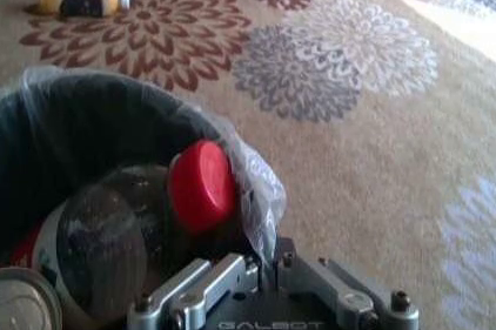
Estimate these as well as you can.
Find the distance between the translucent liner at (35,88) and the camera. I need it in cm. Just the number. 21.7
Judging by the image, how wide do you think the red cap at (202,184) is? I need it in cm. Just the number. 3.0
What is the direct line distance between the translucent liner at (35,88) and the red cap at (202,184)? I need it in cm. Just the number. 11.9
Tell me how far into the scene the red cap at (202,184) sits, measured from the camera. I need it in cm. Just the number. 16.2
